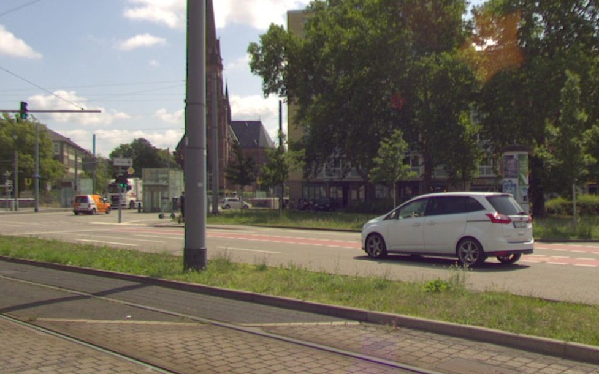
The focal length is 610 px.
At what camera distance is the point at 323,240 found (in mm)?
24177

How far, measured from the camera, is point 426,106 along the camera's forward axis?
47.7 meters

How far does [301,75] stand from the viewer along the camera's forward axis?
5361 cm

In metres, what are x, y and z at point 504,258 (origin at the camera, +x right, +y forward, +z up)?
(4.27, 12.34, -1.43)

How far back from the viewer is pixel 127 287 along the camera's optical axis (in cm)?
1084

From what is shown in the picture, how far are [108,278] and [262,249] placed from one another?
28.1ft

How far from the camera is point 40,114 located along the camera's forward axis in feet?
106

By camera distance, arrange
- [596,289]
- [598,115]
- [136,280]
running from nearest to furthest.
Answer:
[596,289], [136,280], [598,115]

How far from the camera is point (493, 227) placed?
12.6 meters

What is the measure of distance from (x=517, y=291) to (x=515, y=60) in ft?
106

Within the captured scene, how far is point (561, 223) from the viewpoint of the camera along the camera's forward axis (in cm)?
1278

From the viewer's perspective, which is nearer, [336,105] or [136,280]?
[136,280]

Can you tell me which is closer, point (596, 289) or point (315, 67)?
point (596, 289)

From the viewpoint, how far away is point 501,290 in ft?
32.3

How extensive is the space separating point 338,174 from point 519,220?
5712 centimetres

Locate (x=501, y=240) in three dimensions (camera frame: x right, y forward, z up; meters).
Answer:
(4.20, 12.34, -1.08)

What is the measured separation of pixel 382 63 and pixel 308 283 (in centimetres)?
3342

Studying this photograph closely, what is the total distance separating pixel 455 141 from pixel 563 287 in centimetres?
3176

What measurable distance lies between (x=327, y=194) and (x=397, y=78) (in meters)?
30.9

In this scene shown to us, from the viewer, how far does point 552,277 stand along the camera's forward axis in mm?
11788

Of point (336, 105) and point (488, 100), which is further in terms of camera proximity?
point (336, 105)

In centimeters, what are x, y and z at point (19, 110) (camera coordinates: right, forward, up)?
(-1344, 3125, 362)

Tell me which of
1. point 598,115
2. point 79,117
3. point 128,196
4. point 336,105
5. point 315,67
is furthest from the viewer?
point 128,196
